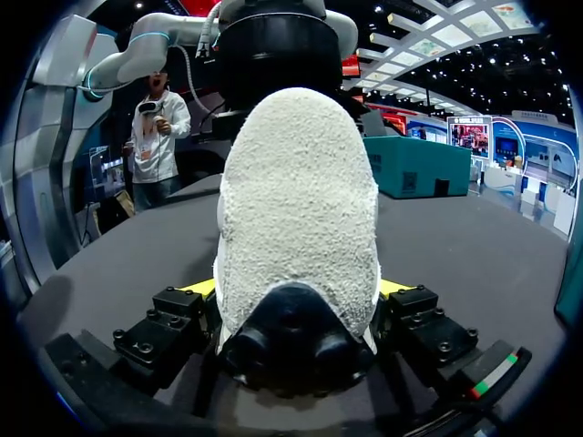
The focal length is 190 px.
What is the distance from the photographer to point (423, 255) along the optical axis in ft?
0.597

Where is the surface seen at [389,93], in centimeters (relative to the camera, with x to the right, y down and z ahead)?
(327.8, -406.7, 529.8)

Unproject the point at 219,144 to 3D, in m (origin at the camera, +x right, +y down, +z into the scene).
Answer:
(-1.058, -0.912, 2.455)

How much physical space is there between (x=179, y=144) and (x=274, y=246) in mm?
2983

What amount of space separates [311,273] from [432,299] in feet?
0.186

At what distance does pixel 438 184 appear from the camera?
38.6 cm

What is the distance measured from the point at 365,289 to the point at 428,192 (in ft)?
1.471

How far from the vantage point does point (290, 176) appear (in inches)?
2.65

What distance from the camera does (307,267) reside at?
61mm

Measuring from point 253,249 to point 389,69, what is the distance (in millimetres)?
6829

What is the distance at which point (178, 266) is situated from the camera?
0.180m

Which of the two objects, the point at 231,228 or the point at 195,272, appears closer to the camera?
the point at 231,228

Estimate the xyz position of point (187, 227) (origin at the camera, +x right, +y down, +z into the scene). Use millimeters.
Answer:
(-181, 30, 287)

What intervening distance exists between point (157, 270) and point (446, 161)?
60.3 centimetres

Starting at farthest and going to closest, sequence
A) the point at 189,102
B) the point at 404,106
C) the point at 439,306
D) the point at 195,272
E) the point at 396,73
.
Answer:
the point at 404,106 > the point at 396,73 > the point at 189,102 > the point at 195,272 > the point at 439,306

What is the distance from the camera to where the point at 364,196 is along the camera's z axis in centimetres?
7.0

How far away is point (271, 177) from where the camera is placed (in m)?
0.067

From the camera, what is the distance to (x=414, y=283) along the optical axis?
14.1 cm

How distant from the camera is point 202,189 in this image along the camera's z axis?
591 mm

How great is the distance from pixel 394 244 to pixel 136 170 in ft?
5.128

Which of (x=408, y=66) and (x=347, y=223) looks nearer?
(x=347, y=223)

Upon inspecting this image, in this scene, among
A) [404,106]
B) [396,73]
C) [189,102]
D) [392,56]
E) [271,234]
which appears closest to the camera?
[271,234]

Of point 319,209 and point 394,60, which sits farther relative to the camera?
point 394,60
